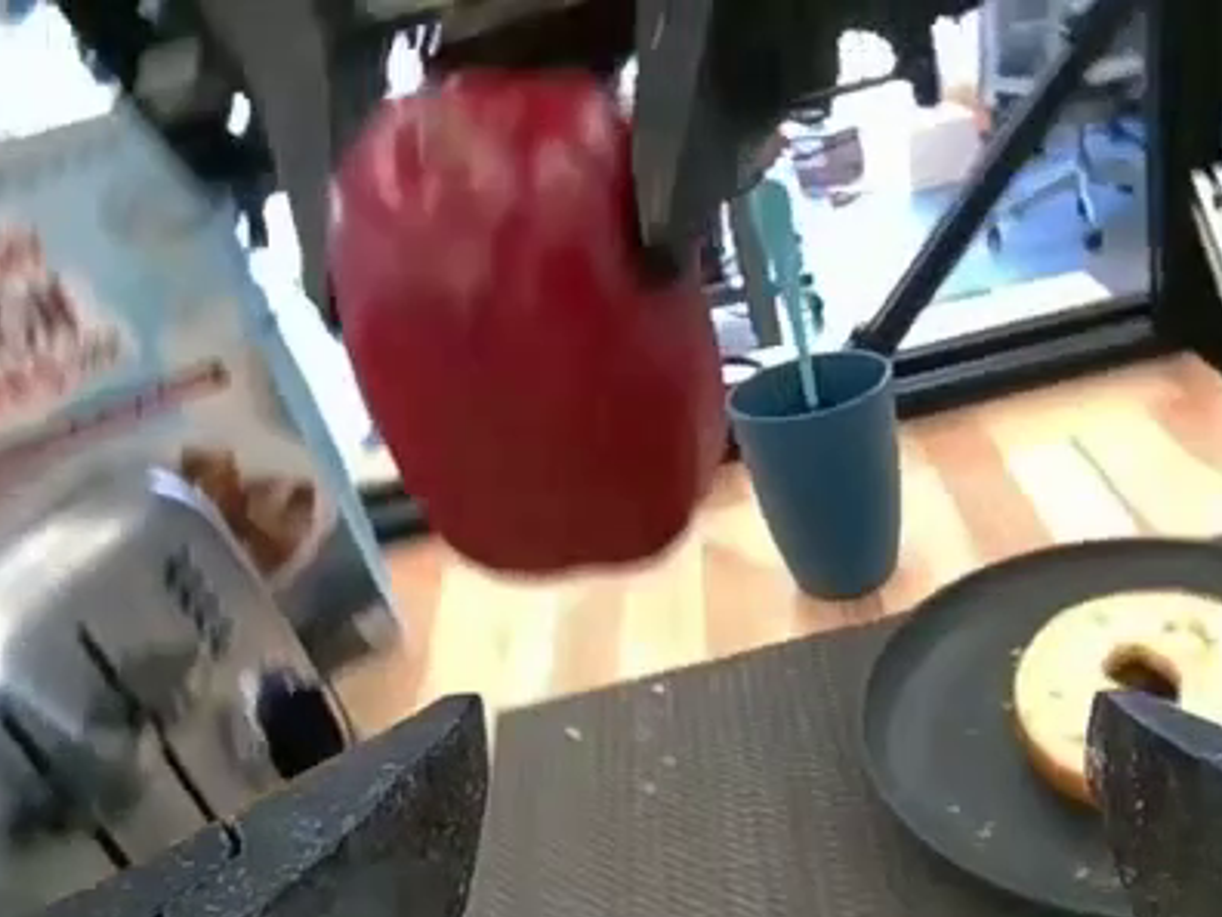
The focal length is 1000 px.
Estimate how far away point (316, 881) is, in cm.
6.8
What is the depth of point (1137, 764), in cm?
9.6
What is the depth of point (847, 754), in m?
0.401
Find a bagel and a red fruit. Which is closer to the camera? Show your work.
Bagel: at (1164, 643), depth ≈ 36.7 cm
Red fruit: at (541, 375), depth ≈ 15.7 cm
Compare the depths: 15.7 < 36.7
Closer: red fruit
